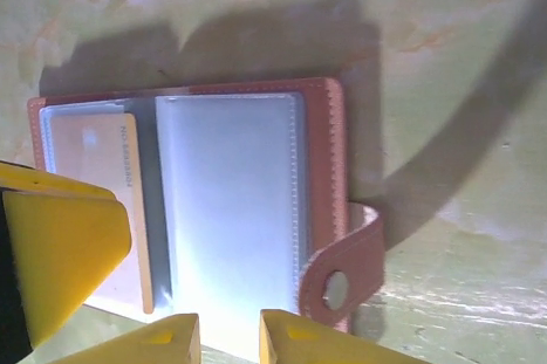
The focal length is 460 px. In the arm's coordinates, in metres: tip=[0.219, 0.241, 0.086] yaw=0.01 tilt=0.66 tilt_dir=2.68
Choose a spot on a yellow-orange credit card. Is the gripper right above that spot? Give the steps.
Yellow-orange credit card: at (94, 148)
Going straight down, the gripper lands at: (347, 237)
Offset right in the picture ≈ -0.106 m
Offset up in the picture ≈ 0.025 m
Picture right, in the arm's axes = (cos(yaw), sin(yaw)) = (cos(0.01), sin(0.01)) = (1.000, 0.010)
Picture up, in the arm's axes = (-sin(yaw), cos(yaw)) = (-0.010, 1.000)
Move = offset right · picture right + offset up · picture up = -0.106 · (1.000, 0.010) + 0.025 · (-0.010, 1.000) = (-0.106, 0.024) m
New position = tip + move = (0.219, 0.241) + (-0.106, 0.024) = (0.113, 0.265) m
Length of the move = √((-0.106)² + 0.024²) = 0.109 m
Lined up (within 0.02 m)? 0.109 ≥ 0.02, so no
